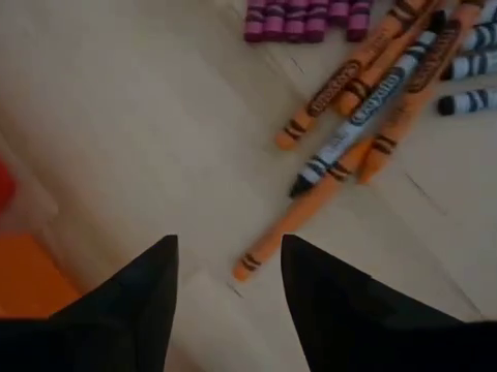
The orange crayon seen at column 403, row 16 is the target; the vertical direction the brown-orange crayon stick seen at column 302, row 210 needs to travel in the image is up.
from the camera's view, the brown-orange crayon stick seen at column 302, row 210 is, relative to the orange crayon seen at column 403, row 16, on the left.
